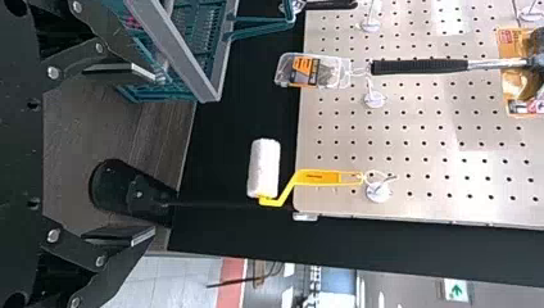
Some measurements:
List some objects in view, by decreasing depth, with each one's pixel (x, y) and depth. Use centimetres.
1. green exit sign: [454, 290], 433.0 cm
2. white pegboard hook: [370, 25], 56.5 cm
3. white pegboard hook: [374, 99], 50.2 cm
4. metal pegboard: [452, 144], 45.6 cm
5. clear plastic hardware package: [293, 69], 44.8 cm
6. white pegboard hook: [379, 191], 44.5 cm
7. hammer with black handle: [380, 68], 42.3 cm
8. yellow paint roller: [263, 173], 38.4 cm

